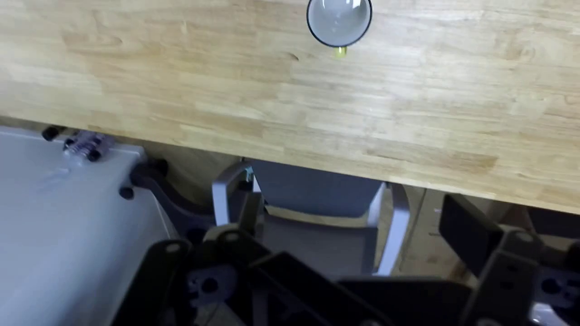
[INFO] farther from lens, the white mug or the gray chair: gray chair
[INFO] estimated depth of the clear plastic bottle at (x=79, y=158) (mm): 1795
